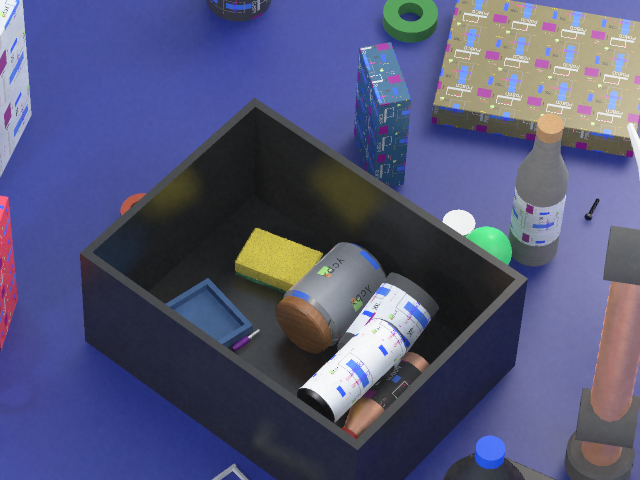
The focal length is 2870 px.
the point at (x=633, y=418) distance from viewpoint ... 3.14 m
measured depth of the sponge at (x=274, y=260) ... 3.38 m
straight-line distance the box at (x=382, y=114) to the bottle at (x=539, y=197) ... 0.21 m
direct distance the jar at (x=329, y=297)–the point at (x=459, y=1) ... 0.53 m
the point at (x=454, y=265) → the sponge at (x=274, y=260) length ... 0.24 m
